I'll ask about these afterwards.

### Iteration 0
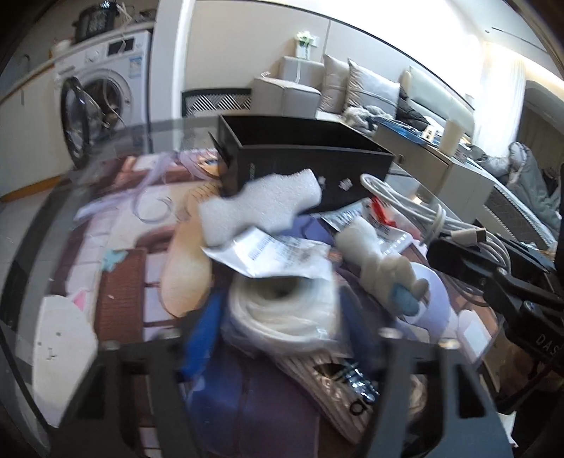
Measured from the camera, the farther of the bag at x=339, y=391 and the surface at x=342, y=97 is the surface at x=342, y=97.
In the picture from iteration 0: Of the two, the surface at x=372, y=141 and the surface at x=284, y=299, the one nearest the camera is the surface at x=284, y=299.
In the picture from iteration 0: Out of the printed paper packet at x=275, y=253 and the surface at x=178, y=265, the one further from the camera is the surface at x=178, y=265.

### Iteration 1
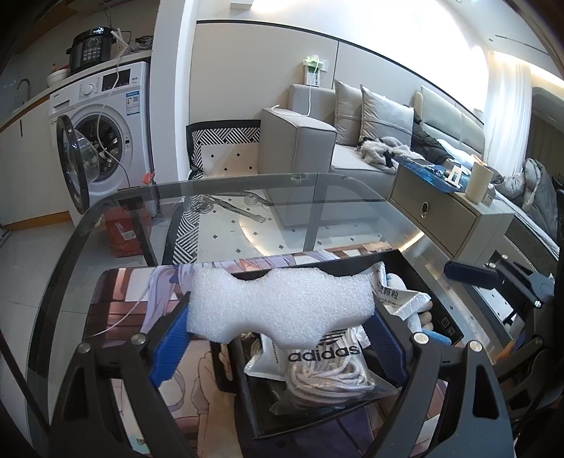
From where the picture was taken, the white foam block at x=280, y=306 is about 9.4 centimeters away.
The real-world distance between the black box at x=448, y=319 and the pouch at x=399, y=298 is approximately 5.8 centimeters.
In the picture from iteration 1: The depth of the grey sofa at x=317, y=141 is 82.6 centimeters.
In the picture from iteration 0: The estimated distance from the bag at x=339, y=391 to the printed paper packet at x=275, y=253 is 8.4 centimeters.

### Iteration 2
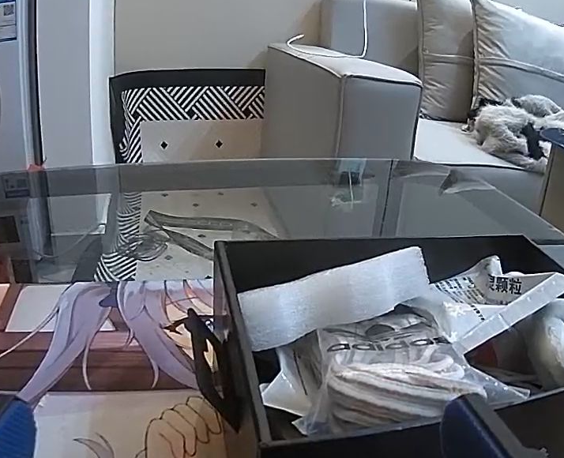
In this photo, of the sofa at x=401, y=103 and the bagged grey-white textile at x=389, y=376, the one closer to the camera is the bagged grey-white textile.
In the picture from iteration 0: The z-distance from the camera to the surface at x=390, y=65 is 135.2 centimeters.
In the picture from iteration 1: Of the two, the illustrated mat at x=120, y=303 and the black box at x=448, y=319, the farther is the illustrated mat.
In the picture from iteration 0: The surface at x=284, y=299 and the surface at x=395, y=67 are 232.2 centimeters apart.
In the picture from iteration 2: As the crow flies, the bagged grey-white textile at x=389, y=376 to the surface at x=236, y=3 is 159.1 centimeters.
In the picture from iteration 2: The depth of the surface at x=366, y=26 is 150.0 centimeters.
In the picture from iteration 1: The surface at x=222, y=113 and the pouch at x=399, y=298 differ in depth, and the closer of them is the pouch at x=399, y=298.
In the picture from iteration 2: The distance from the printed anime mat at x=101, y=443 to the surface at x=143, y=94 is 150.5 centimeters.
